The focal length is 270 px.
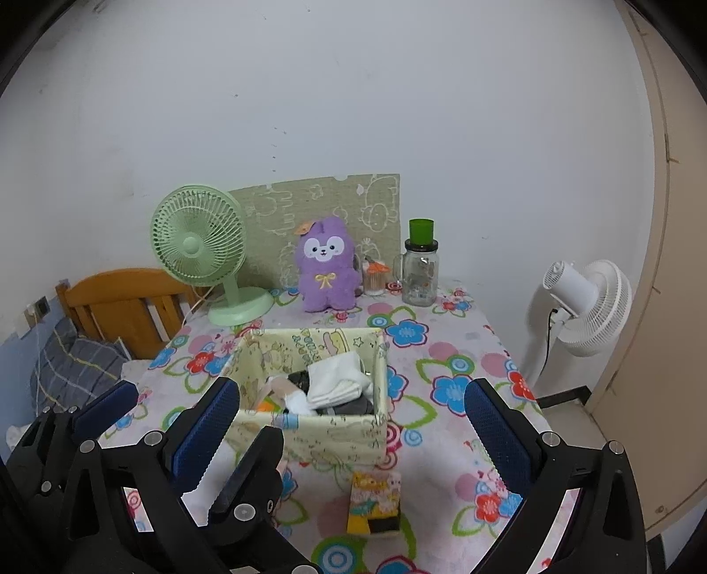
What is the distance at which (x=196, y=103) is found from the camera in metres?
0.491

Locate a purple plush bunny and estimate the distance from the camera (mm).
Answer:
(327, 270), 592 mm

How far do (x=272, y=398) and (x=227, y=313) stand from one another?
14.04 inches

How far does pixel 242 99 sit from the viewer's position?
502 millimetres

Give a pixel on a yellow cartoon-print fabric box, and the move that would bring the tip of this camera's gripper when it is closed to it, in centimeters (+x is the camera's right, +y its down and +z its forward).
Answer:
(336, 437), offset (-1.6, 10.0, 12.0)

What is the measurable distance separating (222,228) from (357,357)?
0.342 metres

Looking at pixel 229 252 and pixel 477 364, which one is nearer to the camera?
pixel 477 364

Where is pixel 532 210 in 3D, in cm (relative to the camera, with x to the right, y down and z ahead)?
(51.5, -26.0, 61.9)

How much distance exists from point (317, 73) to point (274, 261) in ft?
1.693

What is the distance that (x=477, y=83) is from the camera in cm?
46.5

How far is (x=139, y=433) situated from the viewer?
0.304m

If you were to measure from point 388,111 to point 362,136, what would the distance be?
0.092 m

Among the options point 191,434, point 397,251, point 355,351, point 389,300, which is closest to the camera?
point 191,434

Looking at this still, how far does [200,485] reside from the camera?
247 millimetres

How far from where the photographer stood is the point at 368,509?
214 millimetres

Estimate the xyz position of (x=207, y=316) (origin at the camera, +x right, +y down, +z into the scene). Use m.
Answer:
(-0.371, 0.038, 0.633)

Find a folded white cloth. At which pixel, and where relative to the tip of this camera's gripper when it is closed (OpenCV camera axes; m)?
(338,382), offset (-0.016, 0.055, 0.173)

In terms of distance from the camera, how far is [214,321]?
0.599 meters

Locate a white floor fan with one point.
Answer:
[588, 305]

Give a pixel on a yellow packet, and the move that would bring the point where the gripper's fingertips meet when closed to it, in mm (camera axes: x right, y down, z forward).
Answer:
(376, 504), offset (24, 167, 89)

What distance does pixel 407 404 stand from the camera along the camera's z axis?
364 millimetres

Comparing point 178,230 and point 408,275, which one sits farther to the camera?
point 408,275
